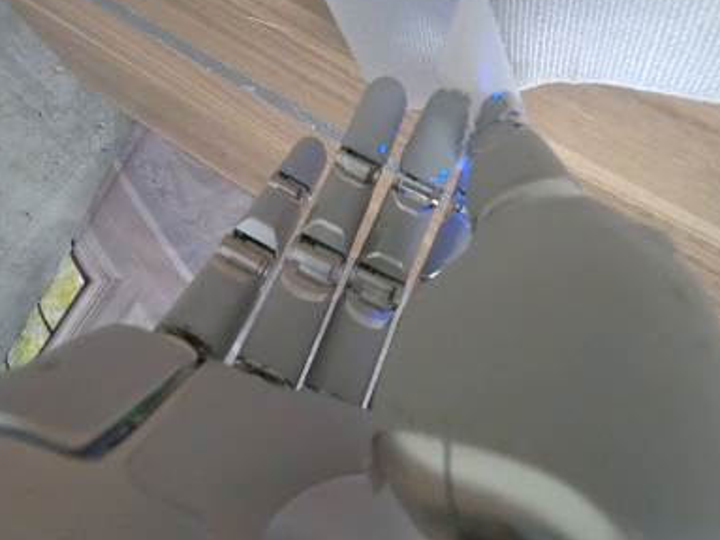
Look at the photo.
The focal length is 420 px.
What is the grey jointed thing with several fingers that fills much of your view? hand
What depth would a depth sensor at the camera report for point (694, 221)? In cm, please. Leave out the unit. 17.0
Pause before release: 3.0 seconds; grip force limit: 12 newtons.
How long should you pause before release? 3.0 seconds
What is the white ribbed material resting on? the wooden surface
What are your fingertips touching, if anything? fabric
